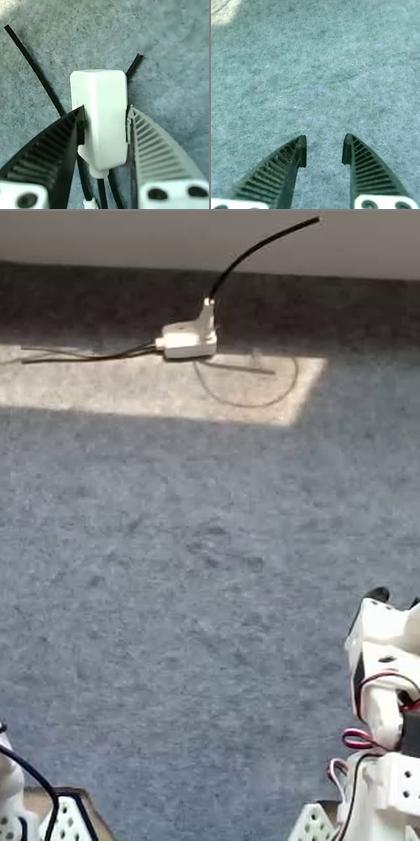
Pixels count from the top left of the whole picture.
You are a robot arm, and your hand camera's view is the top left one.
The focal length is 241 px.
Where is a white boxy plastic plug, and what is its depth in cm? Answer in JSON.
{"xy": [97, 93], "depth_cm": 12.0}
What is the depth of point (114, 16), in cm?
13.4
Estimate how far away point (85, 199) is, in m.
0.177
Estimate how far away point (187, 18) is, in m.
0.123
